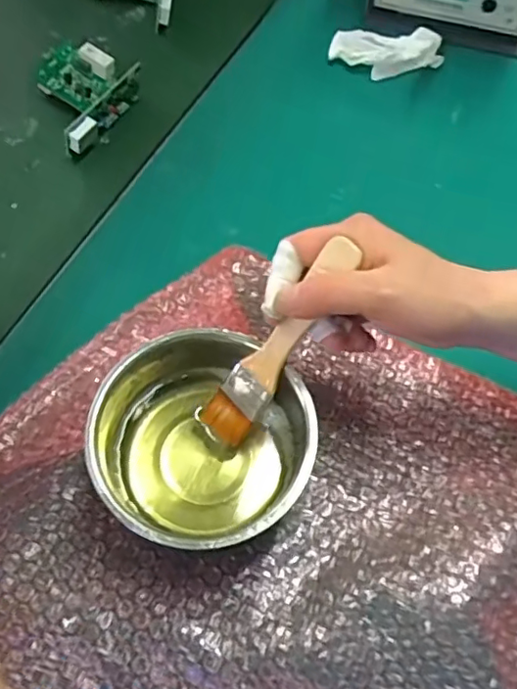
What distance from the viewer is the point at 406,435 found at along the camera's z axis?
391 millimetres

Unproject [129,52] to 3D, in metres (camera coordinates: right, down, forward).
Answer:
(-0.123, -0.280, 0.553)

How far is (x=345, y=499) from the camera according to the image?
0.368 m

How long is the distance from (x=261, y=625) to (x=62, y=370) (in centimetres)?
19.7

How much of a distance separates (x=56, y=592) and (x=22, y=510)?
0.052 meters

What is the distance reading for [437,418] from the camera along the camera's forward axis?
395 millimetres

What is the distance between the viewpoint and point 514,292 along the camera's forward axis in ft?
0.964

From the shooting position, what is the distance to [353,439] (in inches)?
15.27

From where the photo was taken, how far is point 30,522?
1.145ft

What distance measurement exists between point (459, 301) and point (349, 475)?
0.476 feet

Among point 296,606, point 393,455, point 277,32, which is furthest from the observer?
point 277,32

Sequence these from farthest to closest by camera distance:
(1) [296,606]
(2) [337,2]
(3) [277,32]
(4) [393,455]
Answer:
1. (2) [337,2]
2. (3) [277,32]
3. (4) [393,455]
4. (1) [296,606]

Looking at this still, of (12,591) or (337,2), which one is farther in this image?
(337,2)

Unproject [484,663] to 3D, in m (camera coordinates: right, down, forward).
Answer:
(0.123, 0.174, 0.312)

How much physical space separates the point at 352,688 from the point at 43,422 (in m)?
0.233

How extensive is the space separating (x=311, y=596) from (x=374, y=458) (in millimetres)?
98

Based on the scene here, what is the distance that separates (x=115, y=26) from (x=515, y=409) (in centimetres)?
51.3

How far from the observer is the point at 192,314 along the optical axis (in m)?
0.404

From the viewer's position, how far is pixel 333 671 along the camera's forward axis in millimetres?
312

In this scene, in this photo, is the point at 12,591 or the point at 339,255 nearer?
the point at 339,255

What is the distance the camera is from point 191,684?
31.4 centimetres

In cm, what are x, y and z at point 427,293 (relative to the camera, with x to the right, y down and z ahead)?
(8.4, -2.6, 28.5)

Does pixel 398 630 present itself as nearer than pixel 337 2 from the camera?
Yes
